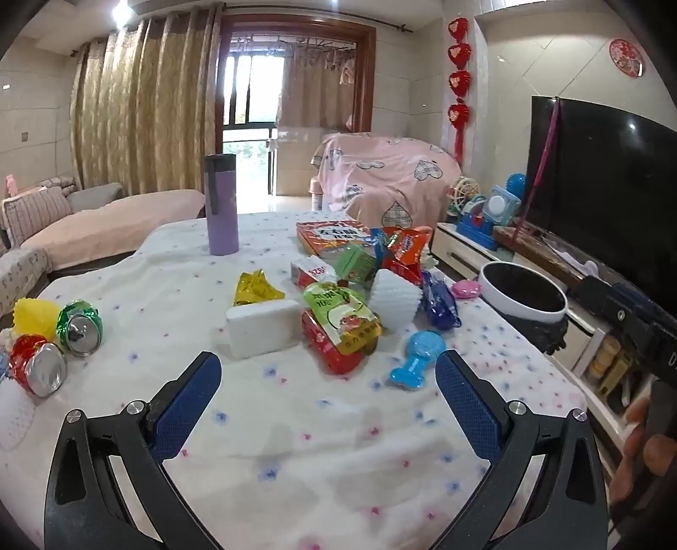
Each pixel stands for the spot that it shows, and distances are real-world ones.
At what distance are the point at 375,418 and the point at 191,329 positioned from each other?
0.246m

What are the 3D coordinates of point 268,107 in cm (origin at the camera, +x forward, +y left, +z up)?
(262.7, 69.2, 207.7)

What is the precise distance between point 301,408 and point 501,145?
197.2 centimetres

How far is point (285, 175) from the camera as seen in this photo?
10.953 ft

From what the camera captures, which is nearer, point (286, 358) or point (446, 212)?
point (286, 358)

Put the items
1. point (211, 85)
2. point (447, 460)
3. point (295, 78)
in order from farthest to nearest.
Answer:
point (295, 78) → point (211, 85) → point (447, 460)

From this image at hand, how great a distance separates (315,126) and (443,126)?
1.814 metres

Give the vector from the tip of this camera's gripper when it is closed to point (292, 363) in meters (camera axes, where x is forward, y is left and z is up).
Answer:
(0.154, 0.037, -0.061)

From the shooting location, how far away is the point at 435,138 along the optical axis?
2074 millimetres

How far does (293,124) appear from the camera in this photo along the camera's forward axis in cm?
296.8

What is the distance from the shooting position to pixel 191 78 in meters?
1.692

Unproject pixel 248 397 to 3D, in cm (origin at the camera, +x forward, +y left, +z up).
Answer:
(24.3, 8.0, -12.4)

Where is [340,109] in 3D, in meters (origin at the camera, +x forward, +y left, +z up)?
(2.805, -0.199, 2.136)

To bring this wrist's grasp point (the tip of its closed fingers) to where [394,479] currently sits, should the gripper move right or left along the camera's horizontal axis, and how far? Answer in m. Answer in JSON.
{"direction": "right", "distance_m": 0.055}

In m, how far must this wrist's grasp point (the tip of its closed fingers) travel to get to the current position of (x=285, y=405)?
0.147

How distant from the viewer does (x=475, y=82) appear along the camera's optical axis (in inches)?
48.58

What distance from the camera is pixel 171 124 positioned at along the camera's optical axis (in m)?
1.807

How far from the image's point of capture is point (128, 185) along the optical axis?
6.158 feet

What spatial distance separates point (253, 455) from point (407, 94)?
2989 mm

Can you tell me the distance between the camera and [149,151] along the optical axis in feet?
6.054

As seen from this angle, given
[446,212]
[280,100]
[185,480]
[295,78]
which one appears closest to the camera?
[185,480]

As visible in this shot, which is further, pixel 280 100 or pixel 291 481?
pixel 280 100

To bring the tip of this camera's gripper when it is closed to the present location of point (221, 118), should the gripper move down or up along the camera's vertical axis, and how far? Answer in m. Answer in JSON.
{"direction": "up", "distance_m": 1.487}

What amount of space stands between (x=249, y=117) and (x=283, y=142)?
23.40 inches

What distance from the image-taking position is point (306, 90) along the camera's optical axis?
2608 mm

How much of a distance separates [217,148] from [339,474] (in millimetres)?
2483
